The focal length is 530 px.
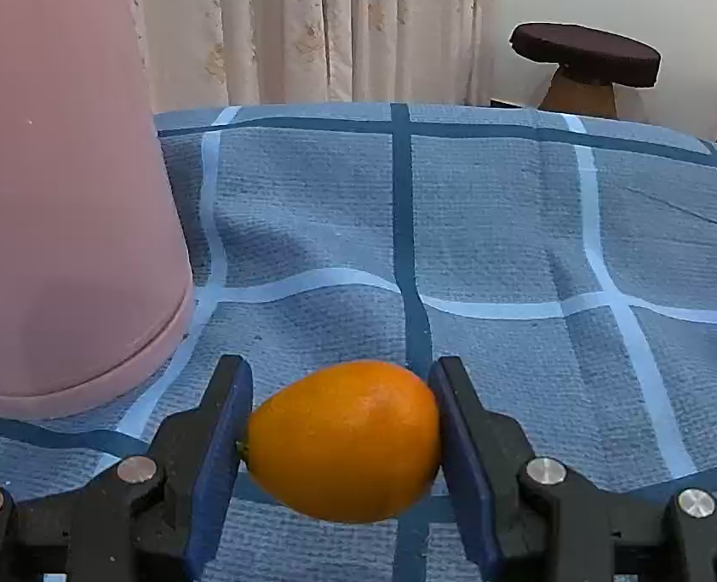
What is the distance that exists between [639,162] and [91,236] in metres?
0.28

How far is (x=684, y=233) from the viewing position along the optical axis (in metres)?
0.26

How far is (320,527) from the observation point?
0.16 meters

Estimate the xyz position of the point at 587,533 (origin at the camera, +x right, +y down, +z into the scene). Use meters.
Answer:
(0.034, 0.036, 0.066)

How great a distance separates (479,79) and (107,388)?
2449 millimetres

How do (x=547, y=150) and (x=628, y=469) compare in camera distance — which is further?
(x=547, y=150)

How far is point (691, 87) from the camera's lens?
1964 millimetres

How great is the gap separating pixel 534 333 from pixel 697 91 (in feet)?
8.10

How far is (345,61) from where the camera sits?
4.543ft

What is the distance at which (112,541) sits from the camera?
2.44 inches

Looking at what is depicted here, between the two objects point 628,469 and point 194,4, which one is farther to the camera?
point 194,4

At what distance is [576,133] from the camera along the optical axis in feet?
0.90

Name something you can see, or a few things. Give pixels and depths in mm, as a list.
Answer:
- blue checked tablecloth (543, 246): 260 mm
- orange kumquat-shaped fruit (343, 454): 92 mm
- pink cylindrical container (0, 108): 124 mm

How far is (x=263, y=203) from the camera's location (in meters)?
0.27

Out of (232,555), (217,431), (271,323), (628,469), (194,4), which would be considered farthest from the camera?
(194,4)

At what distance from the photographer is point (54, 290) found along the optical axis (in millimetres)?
164

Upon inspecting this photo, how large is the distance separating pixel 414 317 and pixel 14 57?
0.18m

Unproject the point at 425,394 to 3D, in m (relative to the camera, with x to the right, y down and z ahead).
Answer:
(0.013, 0.021, 0.102)
